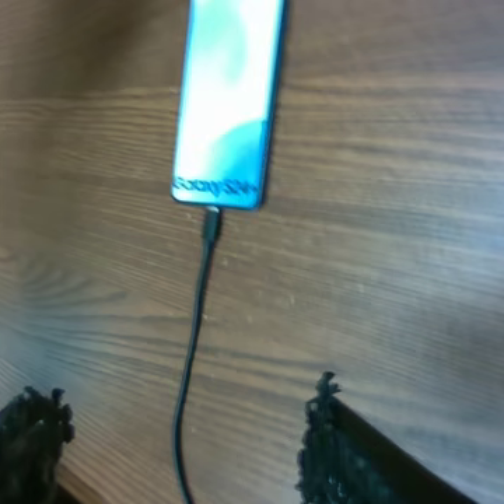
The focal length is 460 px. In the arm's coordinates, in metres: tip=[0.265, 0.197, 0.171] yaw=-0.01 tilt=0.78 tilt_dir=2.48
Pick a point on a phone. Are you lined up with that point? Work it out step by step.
Phone: at (234, 44)
Where the gripper would land, going straight down: (404, 320)
Error right in the picture ≈ -0.102 m
Error up in the picture ≈ 0.173 m
Picture right, in the arm's axes = (cos(yaw), sin(yaw)) = (cos(-0.01), sin(-0.01)) = (1.000, -0.010)
Picture up, in the arm's axes = (-sin(yaw), cos(yaw)) = (0.010, 1.000)
Move = error right * picture right + error up * picture up = -0.102 * (1.000, -0.010) + 0.173 * (0.010, 1.000) = (-0.100, 0.174) m
Goal = tip + move = (0.265, 0.197) + (-0.100, 0.174) = (0.165, 0.371) m
Distance to move = sqrt((-0.100)^2 + 0.174^2) = 0.201 m
Lined up (within 0.02 m)? 0.201 >= 0.02, so no
